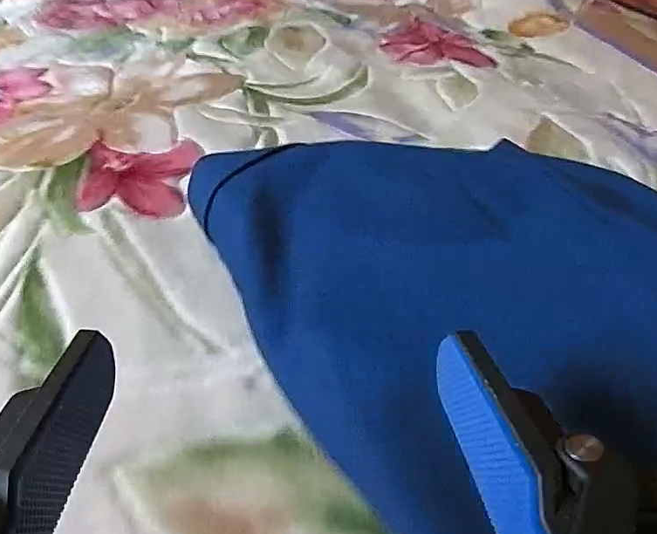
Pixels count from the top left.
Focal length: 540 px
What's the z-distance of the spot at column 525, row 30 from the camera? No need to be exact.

Somewhere near 24 in.

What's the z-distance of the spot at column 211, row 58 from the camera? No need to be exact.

Somewhere near 20 in.

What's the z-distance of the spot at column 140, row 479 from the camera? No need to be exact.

Somewhere near 8 in.

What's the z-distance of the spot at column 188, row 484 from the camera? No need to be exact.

Somewhere near 8 in.

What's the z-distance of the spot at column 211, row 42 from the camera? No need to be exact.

Somewhere near 21 in.

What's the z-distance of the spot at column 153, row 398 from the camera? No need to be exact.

Somewhere near 9 in.

